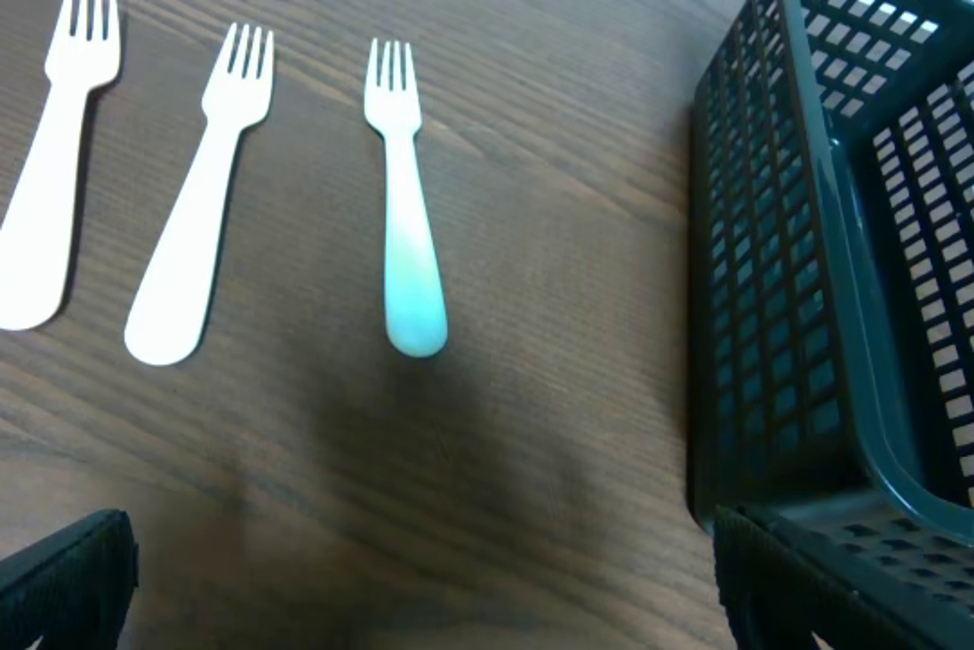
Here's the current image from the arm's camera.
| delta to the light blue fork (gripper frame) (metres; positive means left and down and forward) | (0.012, -0.001, 0.156) |
